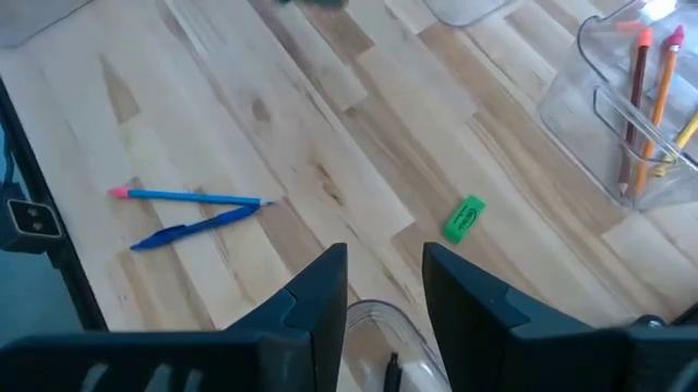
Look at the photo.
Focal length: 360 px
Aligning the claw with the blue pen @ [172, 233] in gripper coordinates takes 0.20 meters to the left and 0.11 meters down.
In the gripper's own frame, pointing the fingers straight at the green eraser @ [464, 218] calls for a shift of 0.09 meters to the right and 0.08 meters down.
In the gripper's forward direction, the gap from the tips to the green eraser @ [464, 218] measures 0.22 meters.
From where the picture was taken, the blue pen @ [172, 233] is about 0.37 meters away.
